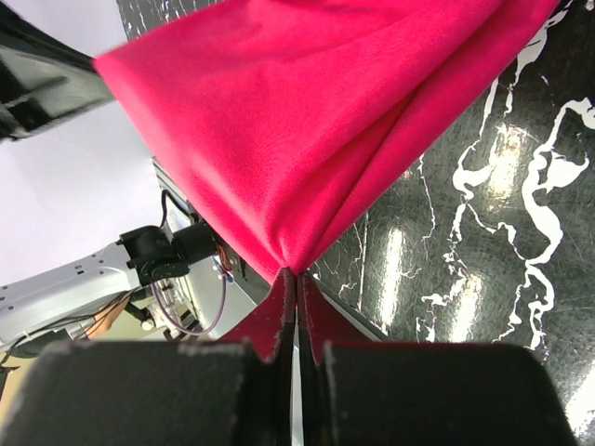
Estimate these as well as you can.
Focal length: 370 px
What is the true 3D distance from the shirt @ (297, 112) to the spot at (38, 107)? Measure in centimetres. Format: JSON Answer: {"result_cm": 21.5}
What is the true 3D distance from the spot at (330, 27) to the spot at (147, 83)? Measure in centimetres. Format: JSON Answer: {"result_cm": 10.5}
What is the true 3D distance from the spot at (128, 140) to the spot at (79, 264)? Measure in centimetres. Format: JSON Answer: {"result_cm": 35.6}
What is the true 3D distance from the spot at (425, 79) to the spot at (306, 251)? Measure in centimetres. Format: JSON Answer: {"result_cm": 8.6}
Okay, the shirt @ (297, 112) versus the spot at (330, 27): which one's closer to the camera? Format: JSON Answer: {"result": "shirt @ (297, 112)"}
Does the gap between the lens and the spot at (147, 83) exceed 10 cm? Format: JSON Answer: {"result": true}
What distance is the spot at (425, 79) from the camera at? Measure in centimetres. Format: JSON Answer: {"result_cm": 14.9}
